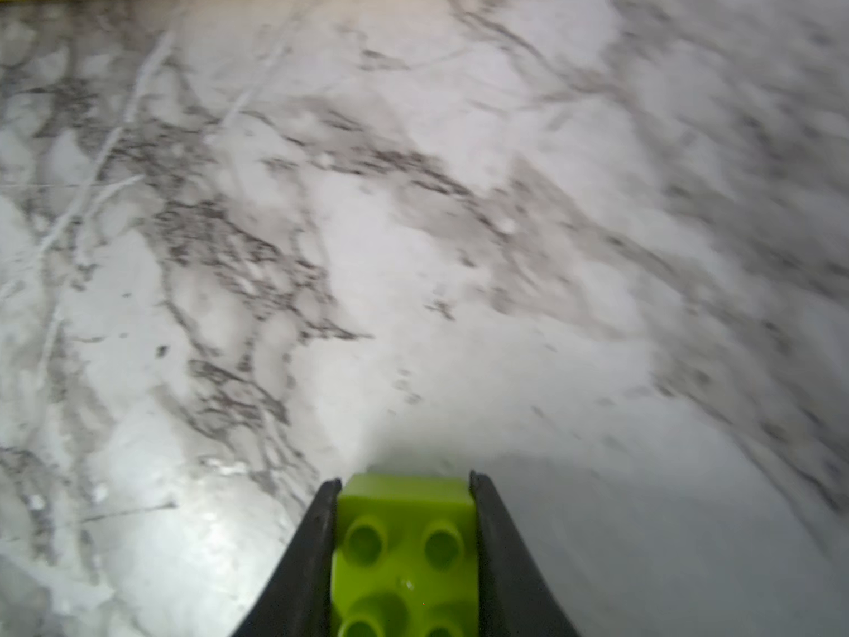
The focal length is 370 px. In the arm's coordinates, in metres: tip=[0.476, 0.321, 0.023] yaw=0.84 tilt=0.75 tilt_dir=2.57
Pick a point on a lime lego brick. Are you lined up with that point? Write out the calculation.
Lime lego brick: pixel (404, 546)
Where the gripper would land if it went straight down: (402, 505)
Gap right in the image ≈ 0.003 m
Gap up in the image ≈ -0.004 m
Image right, in the arm's axes = (cos(yaw), sin(yaw)) = (cos(0.84), sin(0.84)) = (0.667, 0.745)
Image up, in the arm's axes = (-sin(yaw), cos(yaw)) = (-0.745, 0.667)
Move = gap right × image right + gap up × image up = 0.003 × (0.667, 0.745) + (-0.004) × (-0.745, 0.667) = (0.005, 0.000) m
Target = tip + move = (0.476, 0.321) + (0.005, 0.000) = (0.481, 0.321) m
Distance to move = √(0.005² + 0.000²) = 0.005 m
Lined up (within 0.02 m)? 0.005 < 0.02, so yes
